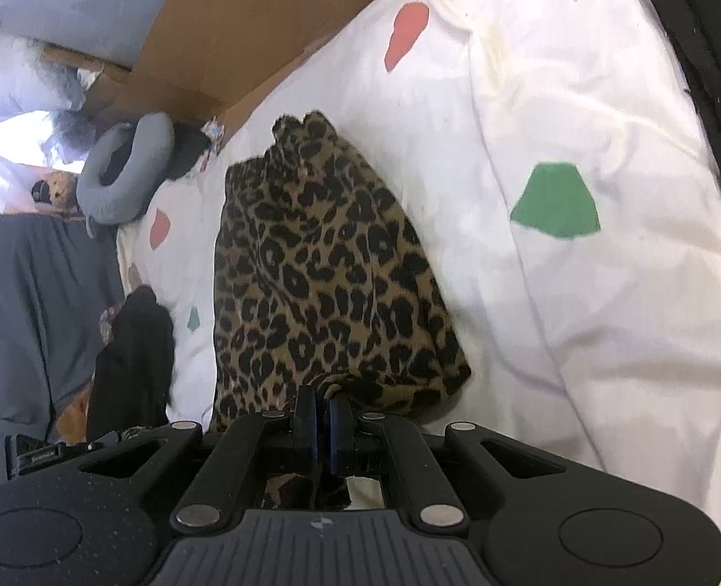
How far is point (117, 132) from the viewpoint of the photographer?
0.778 m

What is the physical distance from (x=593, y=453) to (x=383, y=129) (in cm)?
26.8

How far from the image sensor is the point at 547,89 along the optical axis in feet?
0.636

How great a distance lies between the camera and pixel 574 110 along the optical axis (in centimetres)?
18.0

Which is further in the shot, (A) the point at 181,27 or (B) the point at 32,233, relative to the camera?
(B) the point at 32,233

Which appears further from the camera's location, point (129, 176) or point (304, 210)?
point (129, 176)

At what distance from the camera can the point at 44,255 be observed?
0.742 m

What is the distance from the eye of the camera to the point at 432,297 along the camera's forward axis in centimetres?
22.9

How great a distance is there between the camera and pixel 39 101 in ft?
1.976

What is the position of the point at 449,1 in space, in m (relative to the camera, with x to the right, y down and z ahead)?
(0.074, -0.227, 0.263)

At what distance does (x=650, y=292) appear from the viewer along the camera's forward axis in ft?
0.455

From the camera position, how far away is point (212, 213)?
57.9cm

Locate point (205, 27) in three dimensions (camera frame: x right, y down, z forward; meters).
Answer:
(-0.219, -0.394, 0.492)

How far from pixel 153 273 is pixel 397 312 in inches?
24.38

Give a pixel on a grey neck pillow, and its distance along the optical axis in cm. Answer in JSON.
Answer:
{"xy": [128, 171], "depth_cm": 70.3}

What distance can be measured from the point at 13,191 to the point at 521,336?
3.670ft

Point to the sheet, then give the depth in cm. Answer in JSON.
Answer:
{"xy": [579, 309], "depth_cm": 16.3}

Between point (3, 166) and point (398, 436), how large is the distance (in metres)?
1.140

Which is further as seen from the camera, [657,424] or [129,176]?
[129,176]
